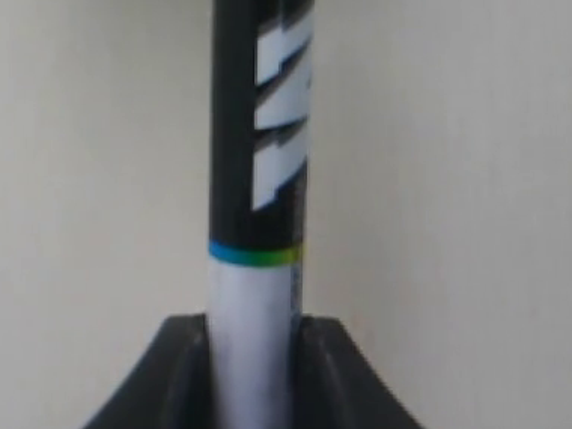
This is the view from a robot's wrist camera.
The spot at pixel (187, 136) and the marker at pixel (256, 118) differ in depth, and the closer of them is the marker at pixel (256, 118).
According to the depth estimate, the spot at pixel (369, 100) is 147 mm from the camera.
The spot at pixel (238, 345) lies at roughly 102 mm from the camera.
